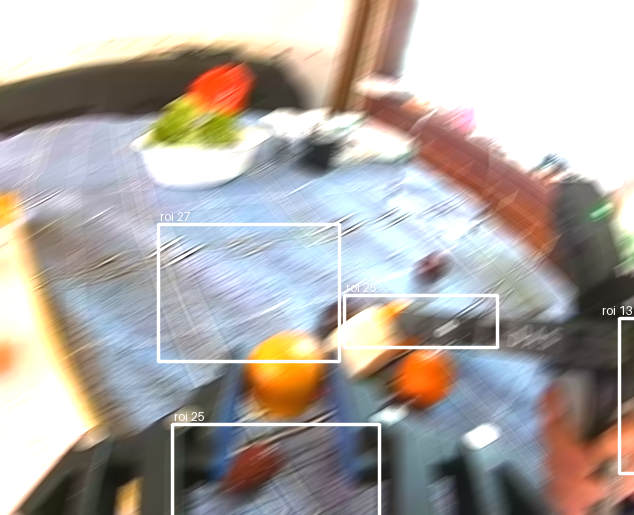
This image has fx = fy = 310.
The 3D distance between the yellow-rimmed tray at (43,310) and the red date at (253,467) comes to 14.0 cm.
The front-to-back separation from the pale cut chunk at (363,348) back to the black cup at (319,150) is 26.1 cm.
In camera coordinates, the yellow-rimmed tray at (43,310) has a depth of 12.0 cm.
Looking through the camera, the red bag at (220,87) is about 92.6 cm away.
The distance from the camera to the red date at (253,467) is 11.8 cm.
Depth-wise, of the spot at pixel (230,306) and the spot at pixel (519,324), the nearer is the spot at pixel (519,324).
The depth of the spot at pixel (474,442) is 6.2 cm.
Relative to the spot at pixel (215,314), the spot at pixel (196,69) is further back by 100.3 cm.
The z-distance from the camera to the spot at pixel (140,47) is 110.3 cm.
